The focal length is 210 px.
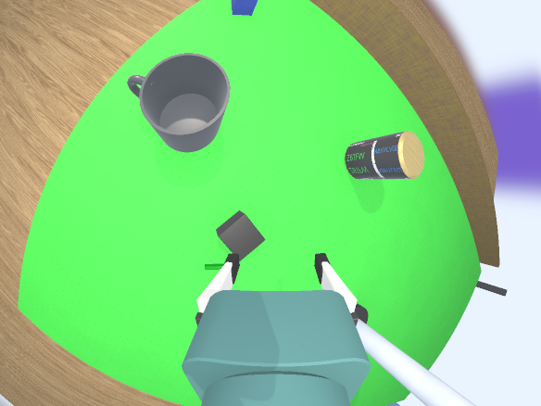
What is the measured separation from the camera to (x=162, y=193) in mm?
255

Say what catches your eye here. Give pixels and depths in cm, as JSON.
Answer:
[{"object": "can", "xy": [386, 158], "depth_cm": 24.8}, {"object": "block", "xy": [240, 234], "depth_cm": 25.0}, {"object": "mug", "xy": [183, 99], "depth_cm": 24.9}]

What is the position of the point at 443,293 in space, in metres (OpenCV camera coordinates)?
(0.627, 0.329, 0.541)

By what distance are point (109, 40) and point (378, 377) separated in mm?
2089

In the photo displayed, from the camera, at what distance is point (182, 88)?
229mm

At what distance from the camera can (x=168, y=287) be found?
264 mm

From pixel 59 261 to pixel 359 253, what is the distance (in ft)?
1.708

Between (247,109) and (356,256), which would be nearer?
(247,109)

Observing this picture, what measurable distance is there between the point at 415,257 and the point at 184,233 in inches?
20.46

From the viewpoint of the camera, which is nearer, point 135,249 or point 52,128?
point 135,249

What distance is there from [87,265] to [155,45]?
1.128ft

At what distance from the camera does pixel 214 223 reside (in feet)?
0.921

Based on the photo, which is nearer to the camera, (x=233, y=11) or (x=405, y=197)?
(x=233, y=11)

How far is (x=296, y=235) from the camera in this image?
32.2 cm

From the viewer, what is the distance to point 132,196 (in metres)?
0.241

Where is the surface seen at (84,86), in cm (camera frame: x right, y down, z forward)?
(-106.7, -66.6, 75.1)

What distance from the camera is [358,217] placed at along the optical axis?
1.177 ft

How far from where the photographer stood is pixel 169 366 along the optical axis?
0.268m
